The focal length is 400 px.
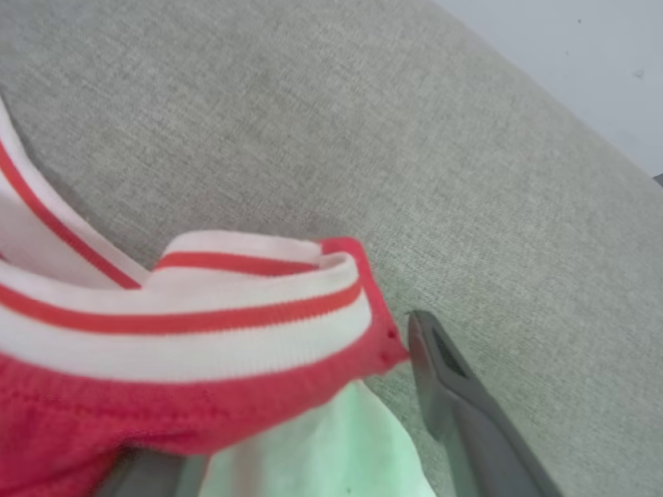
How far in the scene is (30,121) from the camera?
0.11 m

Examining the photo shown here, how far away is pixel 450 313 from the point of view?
0.15 metres

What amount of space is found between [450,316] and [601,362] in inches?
3.18

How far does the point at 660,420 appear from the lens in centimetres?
17.9

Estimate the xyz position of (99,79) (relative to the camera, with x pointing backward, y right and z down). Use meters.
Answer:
(-0.125, -0.076, -0.055)

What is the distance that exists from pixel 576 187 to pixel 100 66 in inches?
8.34

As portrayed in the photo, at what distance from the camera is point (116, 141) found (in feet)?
0.40

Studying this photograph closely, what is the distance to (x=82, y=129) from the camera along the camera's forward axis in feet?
0.39

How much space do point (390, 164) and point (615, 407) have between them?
0.465 feet

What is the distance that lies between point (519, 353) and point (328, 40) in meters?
0.15

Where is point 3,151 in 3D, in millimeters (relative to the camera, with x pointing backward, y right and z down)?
(-101, -89, -26)

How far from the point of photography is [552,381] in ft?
0.52

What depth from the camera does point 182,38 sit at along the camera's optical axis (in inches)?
5.53

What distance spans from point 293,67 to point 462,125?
3.15 inches

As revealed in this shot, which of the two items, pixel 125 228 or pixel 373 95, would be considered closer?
pixel 125 228

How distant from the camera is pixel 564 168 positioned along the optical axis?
0.654 ft

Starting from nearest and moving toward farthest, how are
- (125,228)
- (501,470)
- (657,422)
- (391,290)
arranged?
(501,470) → (125,228) → (391,290) → (657,422)

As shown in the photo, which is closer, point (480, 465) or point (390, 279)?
point (480, 465)

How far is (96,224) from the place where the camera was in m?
0.11

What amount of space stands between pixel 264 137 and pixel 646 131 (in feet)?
1.31

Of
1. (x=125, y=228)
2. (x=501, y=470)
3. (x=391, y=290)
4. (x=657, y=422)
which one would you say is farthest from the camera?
(x=657, y=422)

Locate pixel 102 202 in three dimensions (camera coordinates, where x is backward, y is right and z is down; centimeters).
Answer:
(-11.5, -6.9, -1.4)

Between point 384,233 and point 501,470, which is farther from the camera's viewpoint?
point 384,233
